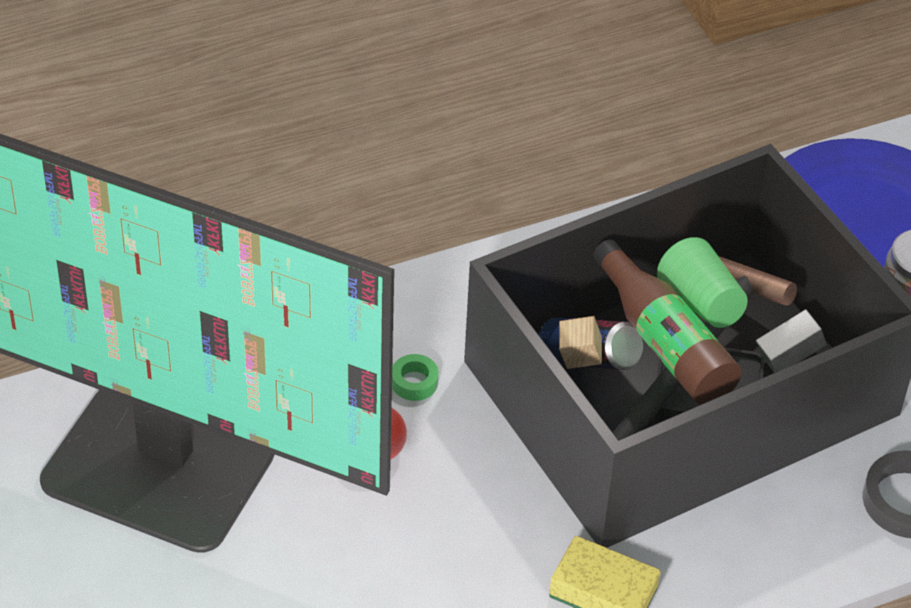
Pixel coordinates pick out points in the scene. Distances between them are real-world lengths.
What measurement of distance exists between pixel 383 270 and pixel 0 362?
5.361 ft

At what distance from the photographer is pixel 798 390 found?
2424mm

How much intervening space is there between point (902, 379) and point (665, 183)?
141.3 cm

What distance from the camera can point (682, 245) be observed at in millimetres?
2509

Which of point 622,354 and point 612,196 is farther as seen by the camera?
point 612,196

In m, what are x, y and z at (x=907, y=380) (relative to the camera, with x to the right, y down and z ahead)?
(0.504, 0.085, 2.536)

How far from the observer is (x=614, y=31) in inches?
163.72

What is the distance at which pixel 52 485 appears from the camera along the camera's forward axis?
2.468 metres

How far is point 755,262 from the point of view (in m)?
2.731

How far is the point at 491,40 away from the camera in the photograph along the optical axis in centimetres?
413.2

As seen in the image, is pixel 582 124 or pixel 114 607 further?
pixel 582 124

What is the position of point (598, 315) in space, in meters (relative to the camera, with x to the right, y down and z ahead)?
(0.167, 0.013, 2.667)

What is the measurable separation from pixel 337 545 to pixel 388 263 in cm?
136.0

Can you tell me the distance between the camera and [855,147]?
2.850m

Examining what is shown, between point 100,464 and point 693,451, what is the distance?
64.5cm

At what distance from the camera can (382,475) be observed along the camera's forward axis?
232.9 centimetres
